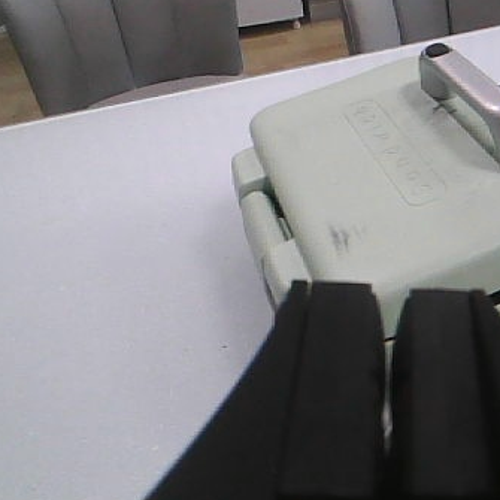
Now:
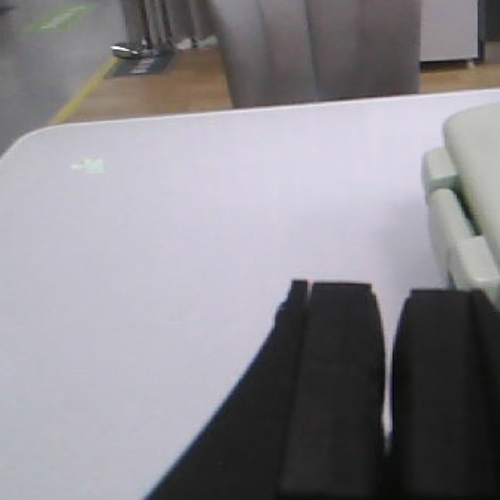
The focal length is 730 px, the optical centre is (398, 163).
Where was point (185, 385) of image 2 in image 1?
[4, 439]
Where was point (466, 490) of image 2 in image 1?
on the gripper
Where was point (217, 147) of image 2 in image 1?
[16, 165]
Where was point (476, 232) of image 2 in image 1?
[289, 234]
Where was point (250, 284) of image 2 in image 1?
[66, 315]
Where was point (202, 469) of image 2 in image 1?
on the gripper
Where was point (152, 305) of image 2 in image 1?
out of view
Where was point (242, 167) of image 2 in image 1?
[47, 186]
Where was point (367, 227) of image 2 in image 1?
[189, 233]
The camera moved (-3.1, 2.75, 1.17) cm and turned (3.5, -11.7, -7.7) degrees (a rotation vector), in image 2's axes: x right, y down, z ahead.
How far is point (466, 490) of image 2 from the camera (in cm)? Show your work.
In image 1: it moves with the camera, so can't triangulate
Estimated depth ≈ 7.7 cm
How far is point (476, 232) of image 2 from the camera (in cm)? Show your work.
In image 1: (289, 234)
Lens distortion: small
Without the rotation = (289, 234) rotated by (-3.5, 11.7, 7.7) degrees = (427, 273)
Disparity in x = 427 - 476 = -49 px
Pixels from centre = 427 - 398 = 29 px
Depth = (focal length · move right - pixels from centre · move ahead) / disparity = (730 · (-3.1) - 29 · 1.17) / (-49) = (-2263 - 33.93) / (-49) = -2296.93 / (-49) = 46.9 cm
